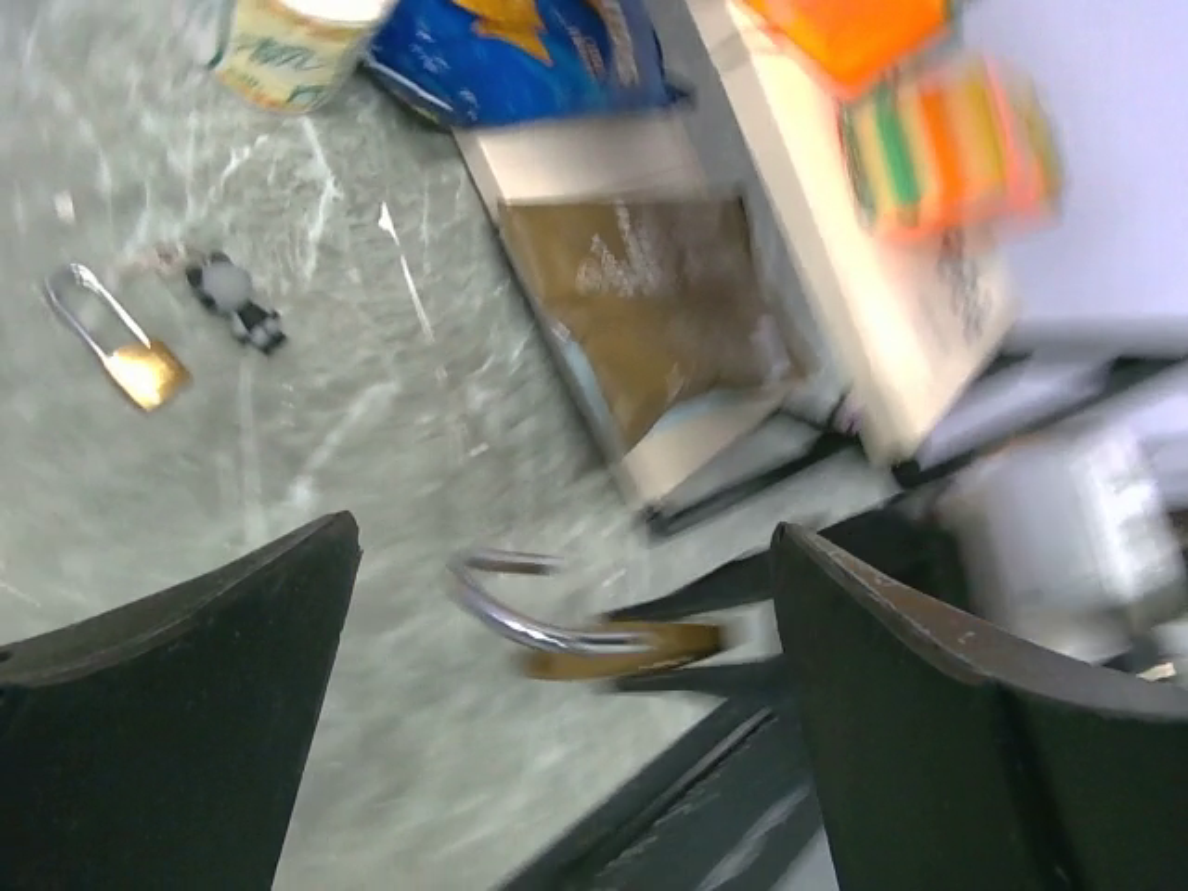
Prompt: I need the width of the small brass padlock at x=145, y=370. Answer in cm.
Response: 2.4 centimetres

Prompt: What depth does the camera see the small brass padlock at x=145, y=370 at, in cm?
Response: 35.9 centimetres

